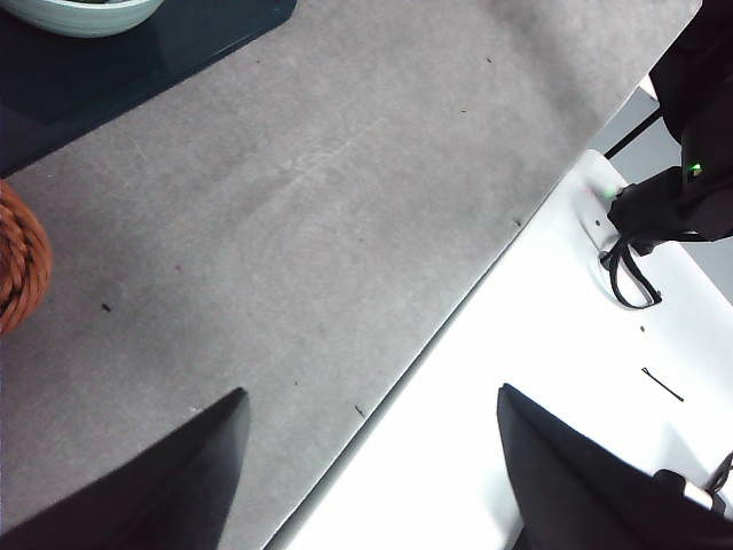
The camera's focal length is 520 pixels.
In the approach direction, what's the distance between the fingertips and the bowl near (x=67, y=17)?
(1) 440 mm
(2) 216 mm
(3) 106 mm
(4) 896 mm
2
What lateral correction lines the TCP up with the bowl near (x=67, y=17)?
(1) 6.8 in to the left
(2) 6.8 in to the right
1
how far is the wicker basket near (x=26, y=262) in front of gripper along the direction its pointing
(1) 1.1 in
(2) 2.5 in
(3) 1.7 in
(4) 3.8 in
4
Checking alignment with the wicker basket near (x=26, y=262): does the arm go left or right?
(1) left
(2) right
1
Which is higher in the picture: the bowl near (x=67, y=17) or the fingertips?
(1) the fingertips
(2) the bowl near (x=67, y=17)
2
